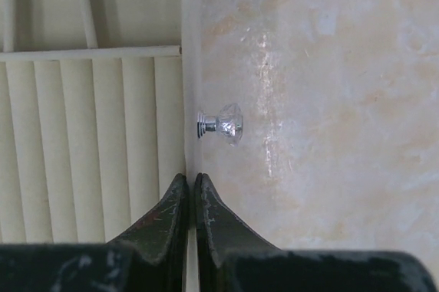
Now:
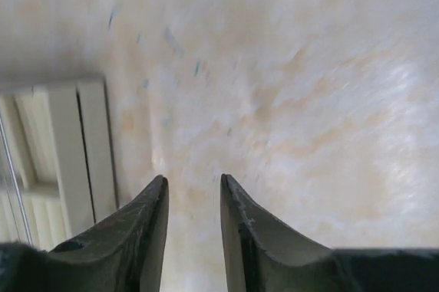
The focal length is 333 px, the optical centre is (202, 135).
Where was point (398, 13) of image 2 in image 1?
out of view
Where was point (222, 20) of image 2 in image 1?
out of view
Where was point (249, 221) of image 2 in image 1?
on the gripper
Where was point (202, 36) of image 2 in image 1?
out of view
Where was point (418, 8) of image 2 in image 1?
out of view
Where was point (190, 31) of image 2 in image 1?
out of view
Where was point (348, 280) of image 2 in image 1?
on the gripper
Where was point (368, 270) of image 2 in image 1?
on the gripper
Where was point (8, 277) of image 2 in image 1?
on the gripper
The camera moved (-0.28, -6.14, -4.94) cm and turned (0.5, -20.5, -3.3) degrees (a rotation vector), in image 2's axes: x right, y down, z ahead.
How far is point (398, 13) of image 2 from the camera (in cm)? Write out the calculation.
Same point in image 1: out of view, so can't triangulate
Depth ~ 19.9 cm
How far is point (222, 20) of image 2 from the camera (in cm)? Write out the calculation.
Same point in image 1: out of view, so can't triangulate
Depth ~ 23.3 cm
